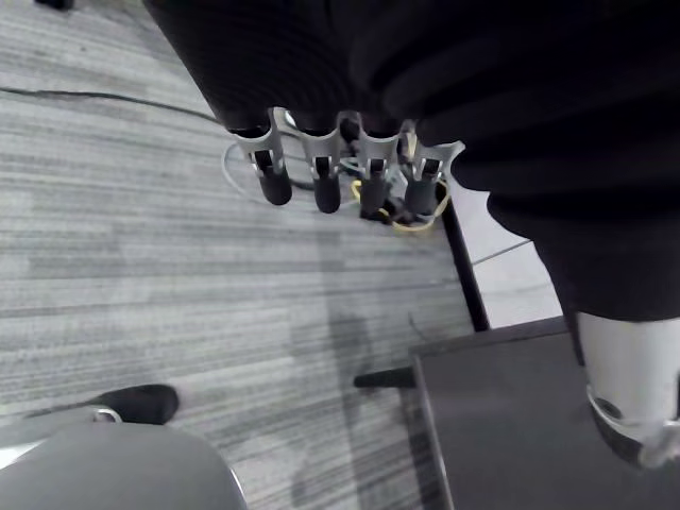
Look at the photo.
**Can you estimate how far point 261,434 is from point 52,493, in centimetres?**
50.9 cm.

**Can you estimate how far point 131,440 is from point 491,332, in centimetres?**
40.2 cm.

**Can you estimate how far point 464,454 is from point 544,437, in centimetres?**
10.7 cm.

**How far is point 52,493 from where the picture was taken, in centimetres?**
12.4 cm.

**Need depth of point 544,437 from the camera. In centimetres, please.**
37.7 cm.

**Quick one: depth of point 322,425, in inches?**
25.3 in.

